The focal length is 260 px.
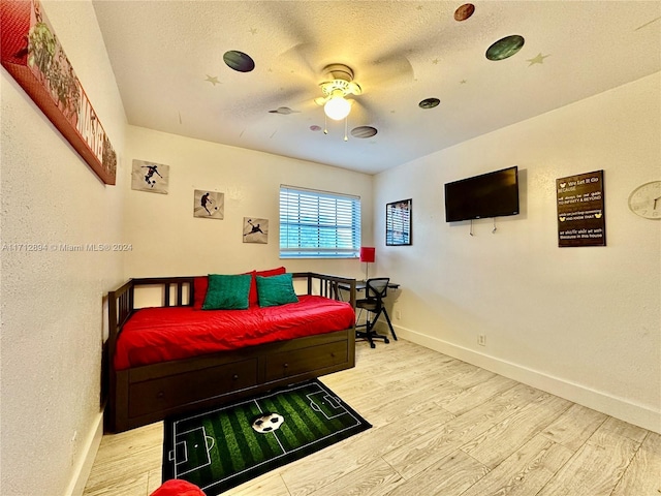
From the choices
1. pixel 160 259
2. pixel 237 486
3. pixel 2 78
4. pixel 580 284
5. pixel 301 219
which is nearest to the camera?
pixel 2 78

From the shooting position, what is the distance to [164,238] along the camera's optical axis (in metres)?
2.77

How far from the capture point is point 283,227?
3514mm

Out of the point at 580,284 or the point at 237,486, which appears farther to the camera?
the point at 580,284

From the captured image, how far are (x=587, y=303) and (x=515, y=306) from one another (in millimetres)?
515

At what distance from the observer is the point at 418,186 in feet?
11.5

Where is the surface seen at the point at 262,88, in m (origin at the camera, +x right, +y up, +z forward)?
(-0.51, 1.21, 2.01)

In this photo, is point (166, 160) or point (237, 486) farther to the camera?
point (166, 160)

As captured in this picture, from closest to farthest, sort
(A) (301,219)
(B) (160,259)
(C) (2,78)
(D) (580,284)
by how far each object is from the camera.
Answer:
(C) (2,78) → (D) (580,284) → (B) (160,259) → (A) (301,219)

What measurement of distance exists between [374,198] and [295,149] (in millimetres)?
1586

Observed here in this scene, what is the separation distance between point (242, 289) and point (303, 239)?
125 cm

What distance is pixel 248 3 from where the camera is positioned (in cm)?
133

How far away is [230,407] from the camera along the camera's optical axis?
2018 millimetres

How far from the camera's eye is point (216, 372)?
2.02 meters

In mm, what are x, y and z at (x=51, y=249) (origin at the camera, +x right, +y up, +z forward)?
(-1021, -6, 967)

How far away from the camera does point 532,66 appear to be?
1.76 meters

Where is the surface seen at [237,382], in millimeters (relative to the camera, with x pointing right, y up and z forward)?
(-744, -1073, 2105)

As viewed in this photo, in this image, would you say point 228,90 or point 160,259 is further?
point 160,259

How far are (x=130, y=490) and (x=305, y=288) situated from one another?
248cm

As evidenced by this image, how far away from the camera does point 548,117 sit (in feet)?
7.55

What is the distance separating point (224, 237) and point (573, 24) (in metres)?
3.22

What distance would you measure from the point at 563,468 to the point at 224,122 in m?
3.53

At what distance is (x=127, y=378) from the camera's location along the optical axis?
1.75 m
